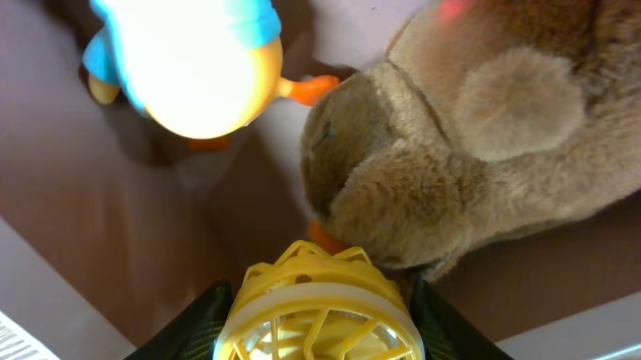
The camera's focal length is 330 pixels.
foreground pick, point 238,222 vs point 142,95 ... Point 142,95.
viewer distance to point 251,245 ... 6.7 inches.
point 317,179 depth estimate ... 4.0 inches.
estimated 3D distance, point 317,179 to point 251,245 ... 3.2 inches.
